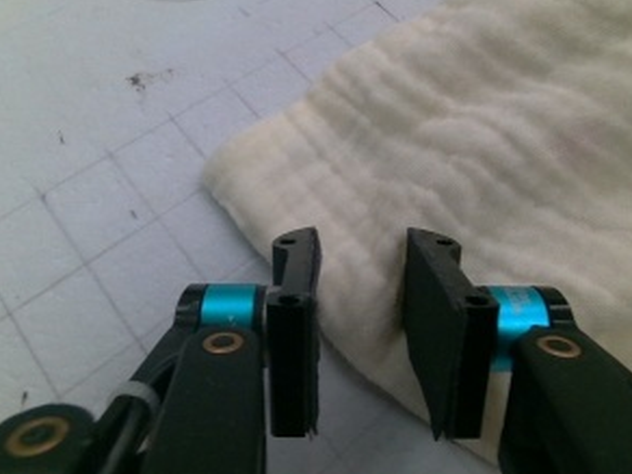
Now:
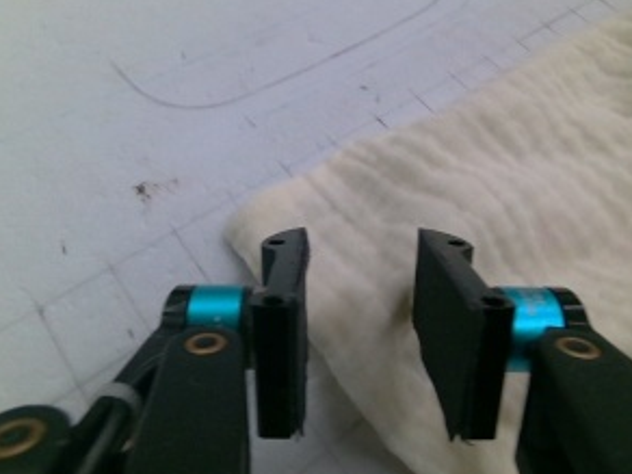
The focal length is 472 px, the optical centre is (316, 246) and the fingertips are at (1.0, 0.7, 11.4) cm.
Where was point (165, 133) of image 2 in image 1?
[157, 25]
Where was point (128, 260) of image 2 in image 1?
[127, 147]
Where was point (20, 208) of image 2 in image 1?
[15, 103]
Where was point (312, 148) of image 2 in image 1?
[309, 34]
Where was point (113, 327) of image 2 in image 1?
[116, 209]
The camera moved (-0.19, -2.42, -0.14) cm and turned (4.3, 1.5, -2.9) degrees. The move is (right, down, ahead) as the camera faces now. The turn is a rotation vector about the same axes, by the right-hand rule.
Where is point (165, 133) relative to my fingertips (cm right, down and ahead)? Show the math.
Match in image 1: (157, 25)
Lens distortion: small
Without the rotation = (157, 25) rotated by (-4.3, -1.5, 2.9) degrees = (159, 57)
Shift in y = 57 - 133 = -76 px
Pixels from centre = 57 - 246 = -189 px
Depth = (focal length * move down - pixels from centre * move ahead) / shift = (472 * (-2.42) - (-189) * (-0.14)) / (-76) = (-1142.24 - 26.46) / (-76) = -1168.7 / (-76) = 15.4 cm
Right of the camera = (x - centre x) * depth / focal length = (165 - 316) * 15.4 / 472 = -4.9 cm
Down from the camera = (y - centre y) * depth / focal length = (133 - 246) * 15.4 / 472 = -3.7 cm
From the fingertips = (right, down, depth) - fingertips = (-4.9, -3.7, 15.4) - (1.0, 0.7, 11.4) = (-5.9, -4.4, 4.0) cm
Between the fingers? no
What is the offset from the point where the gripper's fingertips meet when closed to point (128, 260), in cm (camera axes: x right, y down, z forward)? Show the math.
Match in image 1: (127, 147)
Lens distortion: small
Without the rotation = (127, 147) rotated by (-4.3, -1.5, 2.9) degrees = (120, 173)
Shift in y = 173 - 260 = -87 px
Pixels from centre = 173 - 246 = -73 px
Depth = (focal length * move down - pixels from centre * move ahead) / shift = (472 * (-2.42) - (-73) * (-0.14)) / (-87) = (-1142.24 - 10.22) / (-87) = -1152.46 / (-87) = 13.2 cm
Right of the camera = (x - centre x) * depth / focal length = (128 - 316) * 13.2 / 472 = -5.3 cm
Down from the camera = (y - centre y) * depth / focal length = (260 - 246) * 13.2 / 472 = 0.4 cm
From the fingertips = (right, down, depth) - fingertips = (-5.3, 0.4, 13.2) - (1.0, 0.7, 11.4) = (-6.3, -0.3, 1.8) cm
Between the fingers? no
